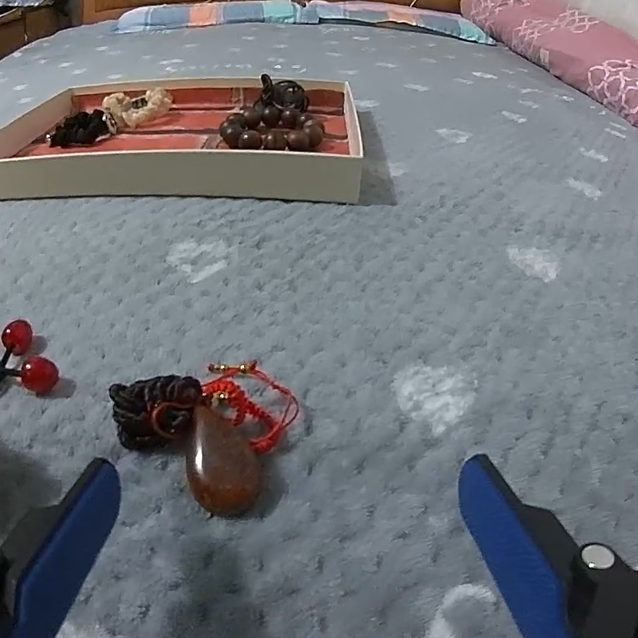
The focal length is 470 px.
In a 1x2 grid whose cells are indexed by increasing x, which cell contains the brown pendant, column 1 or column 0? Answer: Column 0.
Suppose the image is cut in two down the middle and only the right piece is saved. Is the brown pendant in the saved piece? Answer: No.
